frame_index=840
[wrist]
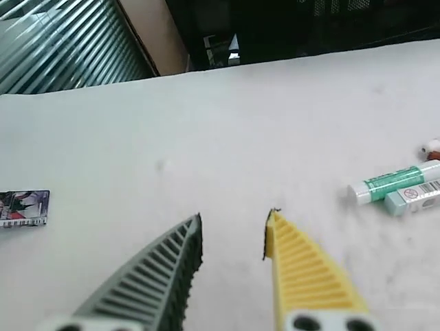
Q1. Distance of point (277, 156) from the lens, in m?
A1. 0.335 m

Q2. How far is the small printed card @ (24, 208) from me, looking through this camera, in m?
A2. 0.339 m

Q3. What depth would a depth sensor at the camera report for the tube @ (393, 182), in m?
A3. 0.264 m

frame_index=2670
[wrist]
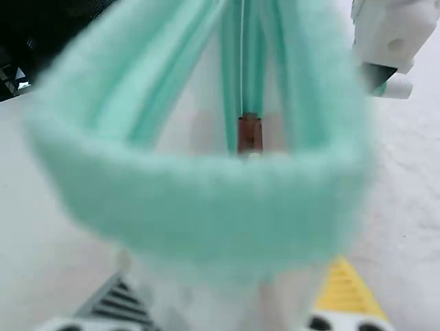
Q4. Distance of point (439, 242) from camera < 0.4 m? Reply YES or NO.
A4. YES

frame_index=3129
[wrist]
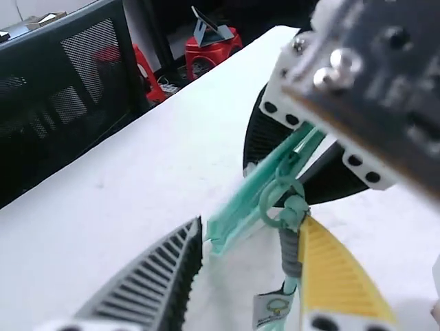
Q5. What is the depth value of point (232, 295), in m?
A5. 0.285 m

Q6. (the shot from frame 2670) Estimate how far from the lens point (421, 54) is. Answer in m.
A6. 0.416 m

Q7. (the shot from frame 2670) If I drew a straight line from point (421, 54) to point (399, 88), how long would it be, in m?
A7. 0.256 m

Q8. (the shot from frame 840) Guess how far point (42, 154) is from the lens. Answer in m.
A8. 0.414 m

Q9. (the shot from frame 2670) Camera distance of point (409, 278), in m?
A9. 0.222 m

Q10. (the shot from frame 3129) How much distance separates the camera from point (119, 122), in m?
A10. 0.723 m

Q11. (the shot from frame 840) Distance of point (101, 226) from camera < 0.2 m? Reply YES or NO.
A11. NO

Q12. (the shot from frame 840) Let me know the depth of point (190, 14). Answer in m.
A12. 1.502 m

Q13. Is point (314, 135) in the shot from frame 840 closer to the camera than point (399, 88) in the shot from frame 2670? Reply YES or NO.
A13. NO

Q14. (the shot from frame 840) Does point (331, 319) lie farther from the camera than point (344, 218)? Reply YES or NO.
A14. NO

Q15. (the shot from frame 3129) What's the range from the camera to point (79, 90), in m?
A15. 0.596 m

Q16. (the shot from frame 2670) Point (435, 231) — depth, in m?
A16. 0.245 m

